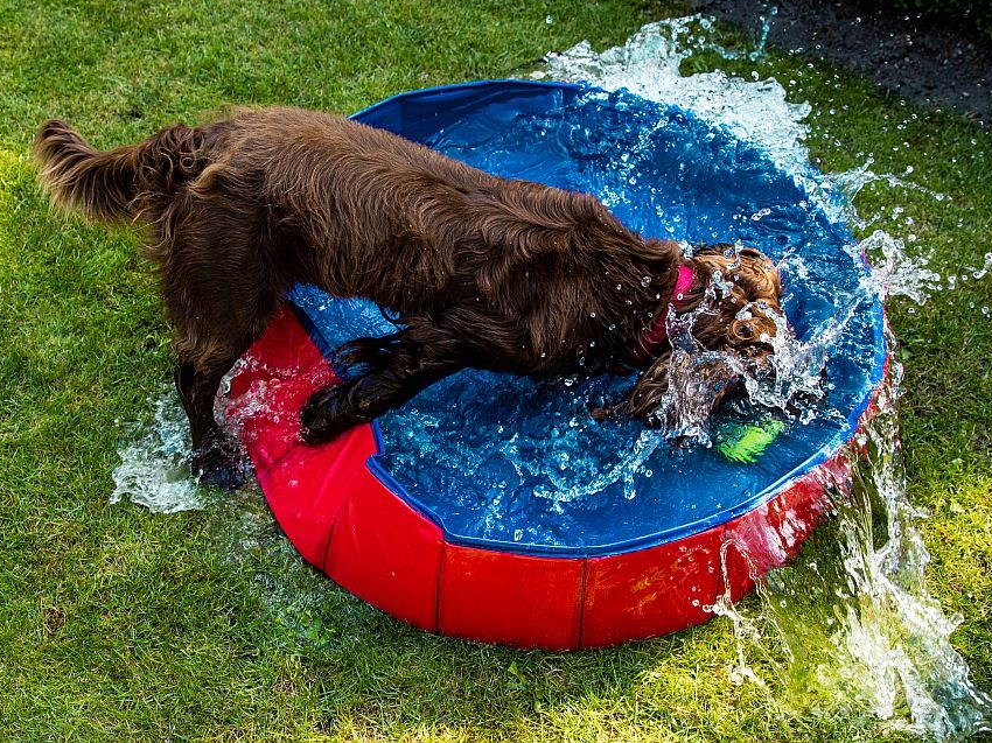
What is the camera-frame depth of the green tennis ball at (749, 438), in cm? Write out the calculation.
Edges: (715, 437), (782, 430)
Real size parallel to the image plane: about 30.6 cm
Size in pixels = sqrt((782 - 715)^2 + (437 - 430)^2) = 67 px
Focal length: about 870 px
Depth = focal length * real size / size in pixels = 870 * 30.6 / 67 = 397.3 cm
